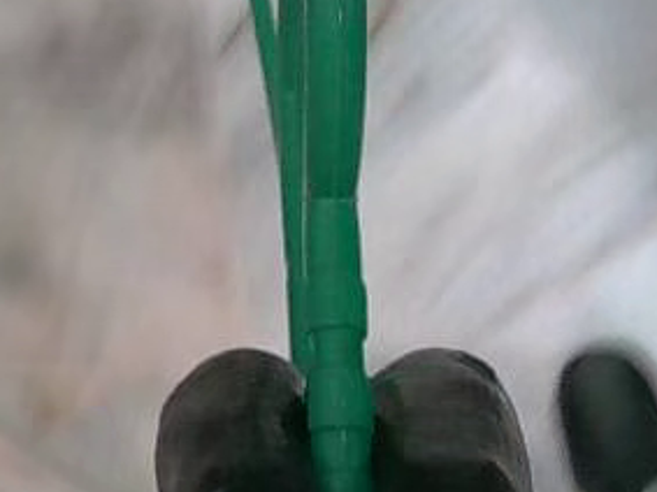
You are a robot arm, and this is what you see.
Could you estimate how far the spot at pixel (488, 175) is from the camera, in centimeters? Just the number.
64.9
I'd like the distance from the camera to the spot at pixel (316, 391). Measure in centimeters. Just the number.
8.1
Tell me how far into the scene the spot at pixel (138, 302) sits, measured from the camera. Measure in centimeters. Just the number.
67.7
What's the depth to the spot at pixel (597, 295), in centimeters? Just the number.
62.3
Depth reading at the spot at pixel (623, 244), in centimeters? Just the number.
62.7
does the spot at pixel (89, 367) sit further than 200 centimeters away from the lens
No
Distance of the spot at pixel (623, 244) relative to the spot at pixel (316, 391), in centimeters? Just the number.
57.9
